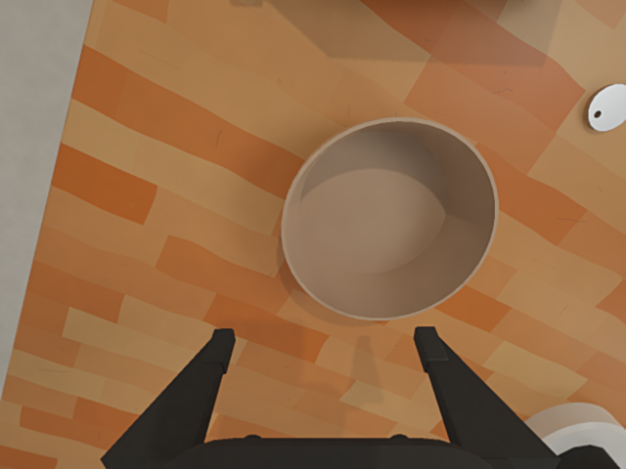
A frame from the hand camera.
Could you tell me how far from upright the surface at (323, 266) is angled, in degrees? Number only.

19

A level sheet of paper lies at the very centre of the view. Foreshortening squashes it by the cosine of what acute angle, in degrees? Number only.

23

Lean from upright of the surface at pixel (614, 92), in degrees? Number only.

90

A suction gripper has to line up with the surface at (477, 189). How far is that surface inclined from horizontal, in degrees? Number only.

82

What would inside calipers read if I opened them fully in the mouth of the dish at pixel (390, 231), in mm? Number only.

97

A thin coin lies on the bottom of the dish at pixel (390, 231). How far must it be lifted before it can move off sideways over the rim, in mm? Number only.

35

